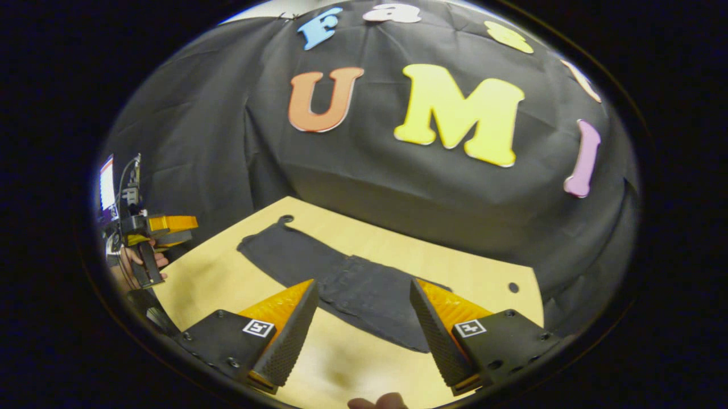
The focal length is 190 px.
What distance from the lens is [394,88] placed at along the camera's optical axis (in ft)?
1.417

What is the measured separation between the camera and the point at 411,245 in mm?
603

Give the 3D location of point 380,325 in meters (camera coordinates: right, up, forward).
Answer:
(0.033, -0.274, 0.308)

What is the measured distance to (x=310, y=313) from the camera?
0.111 metres

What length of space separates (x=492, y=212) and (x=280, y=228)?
708mm

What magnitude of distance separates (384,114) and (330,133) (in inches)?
7.85

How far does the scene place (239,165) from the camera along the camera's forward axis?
63.9 cm

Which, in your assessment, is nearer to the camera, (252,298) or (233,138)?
(252,298)

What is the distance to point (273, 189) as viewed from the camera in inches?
27.88

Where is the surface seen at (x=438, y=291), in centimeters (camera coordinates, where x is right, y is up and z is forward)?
(5.5, -6.9, 11.6)

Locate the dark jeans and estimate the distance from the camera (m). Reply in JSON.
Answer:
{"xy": [342, 284], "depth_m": 0.388}

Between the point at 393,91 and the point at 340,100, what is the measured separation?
0.178m

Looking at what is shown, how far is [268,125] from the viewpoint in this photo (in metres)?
0.568

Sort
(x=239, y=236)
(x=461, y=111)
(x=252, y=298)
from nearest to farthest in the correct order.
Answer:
1. (x=252, y=298)
2. (x=461, y=111)
3. (x=239, y=236)

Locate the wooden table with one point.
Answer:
(215, 278)

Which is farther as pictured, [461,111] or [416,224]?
[416,224]

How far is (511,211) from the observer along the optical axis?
44.2 cm

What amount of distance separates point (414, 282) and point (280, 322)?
107 millimetres

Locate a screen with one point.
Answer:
(107,190)

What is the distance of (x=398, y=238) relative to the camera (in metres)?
0.630
